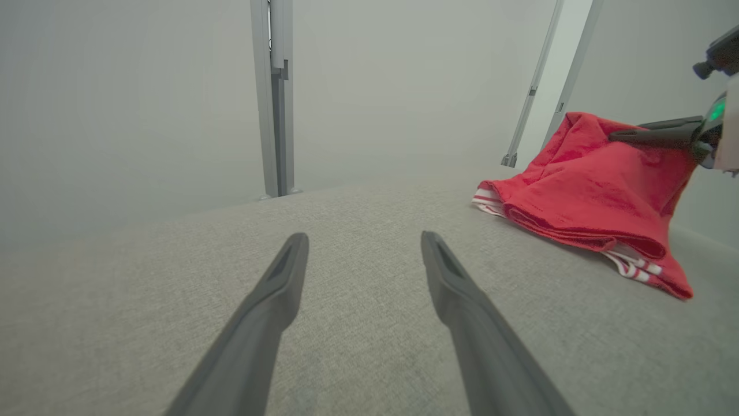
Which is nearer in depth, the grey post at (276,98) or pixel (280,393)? Pixel (280,393)
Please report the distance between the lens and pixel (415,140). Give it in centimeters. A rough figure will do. Around 81 centimeters
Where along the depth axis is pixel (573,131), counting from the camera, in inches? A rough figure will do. Around 13 inches
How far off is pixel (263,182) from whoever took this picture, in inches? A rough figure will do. Around 23 inches
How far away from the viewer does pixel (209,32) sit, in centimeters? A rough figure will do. Around 43 centimeters
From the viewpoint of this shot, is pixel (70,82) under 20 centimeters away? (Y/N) N
